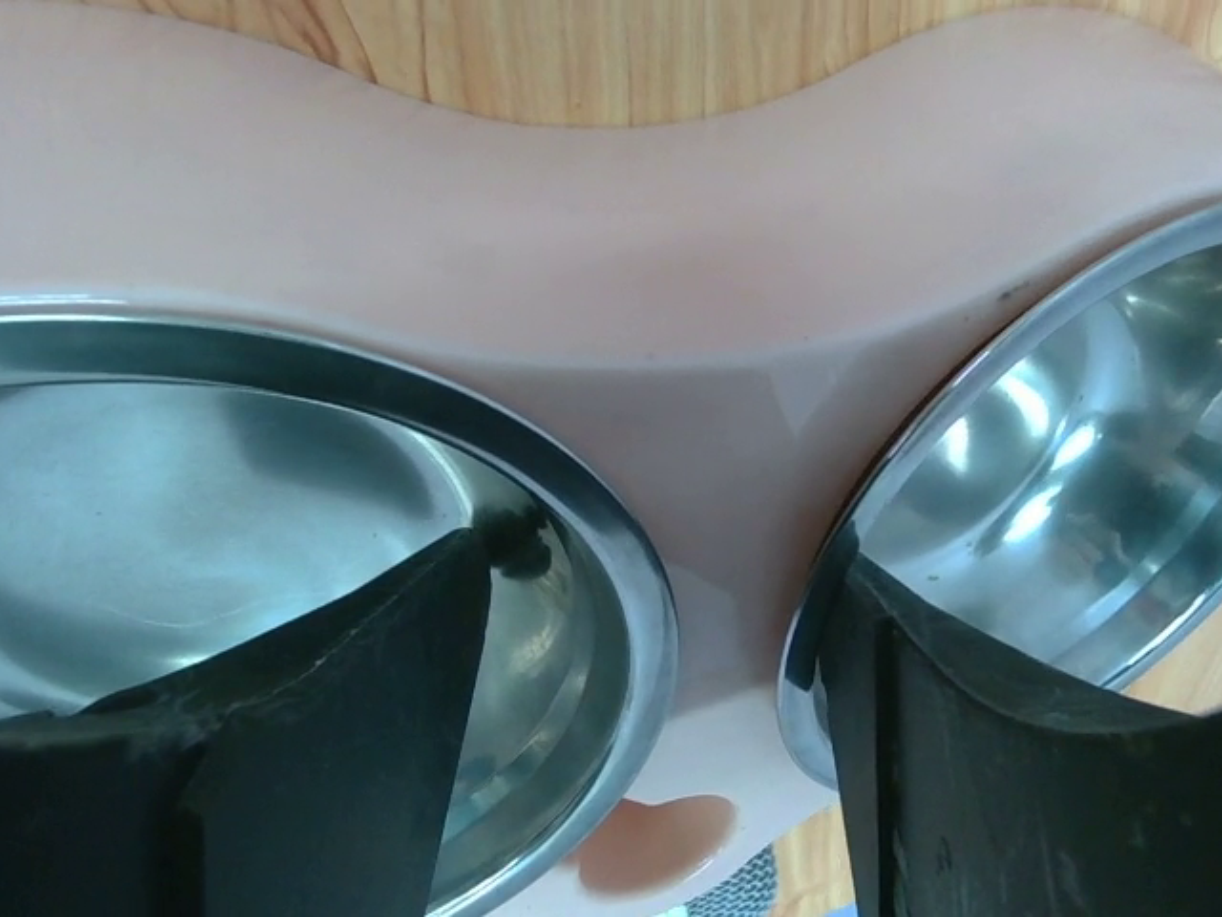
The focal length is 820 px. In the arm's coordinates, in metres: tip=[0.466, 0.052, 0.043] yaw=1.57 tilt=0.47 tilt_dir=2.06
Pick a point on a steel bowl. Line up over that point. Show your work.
Steel bowl: pixel (155, 478)
Spot straight below the gripper: (646, 553)
Offset right in the picture: about -0.070 m
Offset up in the picture: about 0.032 m
Picture right, in the arm's axes = (cos(yaw), sin(yaw)) = (cos(1.57), sin(1.57)) = (0.001, 1.000)
Picture up, in the arm's axes = (-sin(yaw), cos(yaw)) = (-1.000, 0.001)
Move = offset right * picture right + offset up * picture up = -0.070 * (0.001, 1.000) + 0.032 * (-1.000, 0.001) = (-0.032, -0.070) m
New position = tip + move = (0.466, 0.052) + (-0.032, -0.070) = (0.434, -0.018) m
Distance to move = sqrt((-0.032)^2 + (-0.070)^2) = 0.077 m
Lined up already (within 0.02 m)? 0.077 >= 0.02, so no
